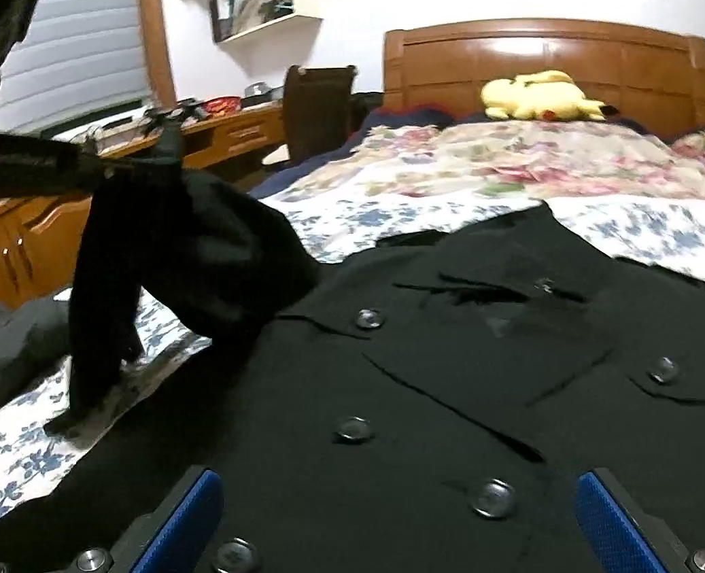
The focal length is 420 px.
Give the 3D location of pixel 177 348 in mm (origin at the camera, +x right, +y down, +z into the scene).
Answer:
(-165, 52, 366)

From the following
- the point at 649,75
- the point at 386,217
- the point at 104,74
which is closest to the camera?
the point at 386,217

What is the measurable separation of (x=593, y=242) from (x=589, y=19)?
5.209 feet

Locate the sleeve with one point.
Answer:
(165, 255)

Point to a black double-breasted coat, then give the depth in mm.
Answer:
(471,405), 234 mm

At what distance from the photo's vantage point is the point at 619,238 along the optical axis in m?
0.430

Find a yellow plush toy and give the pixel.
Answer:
(542, 96)

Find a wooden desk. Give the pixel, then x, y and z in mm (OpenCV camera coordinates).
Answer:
[217,139], at (-547, -601, 1561)

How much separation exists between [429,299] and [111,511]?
288 mm

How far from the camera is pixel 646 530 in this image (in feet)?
0.201

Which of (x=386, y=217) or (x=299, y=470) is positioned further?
(x=386, y=217)

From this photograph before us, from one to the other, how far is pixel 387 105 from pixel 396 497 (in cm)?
186.7

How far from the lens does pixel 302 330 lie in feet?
1.099

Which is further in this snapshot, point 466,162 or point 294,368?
point 466,162

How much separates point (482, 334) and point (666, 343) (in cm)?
14.0

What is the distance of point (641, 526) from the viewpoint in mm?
64

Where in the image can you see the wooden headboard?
(546, 58)

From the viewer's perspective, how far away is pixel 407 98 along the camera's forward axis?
5.715 ft

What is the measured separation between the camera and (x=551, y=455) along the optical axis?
0.608 ft

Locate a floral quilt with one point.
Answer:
(539, 160)

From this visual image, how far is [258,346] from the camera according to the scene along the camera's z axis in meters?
0.322

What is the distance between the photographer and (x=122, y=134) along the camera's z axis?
1510 millimetres

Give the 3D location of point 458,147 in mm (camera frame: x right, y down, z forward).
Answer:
(313, -438, 1220)
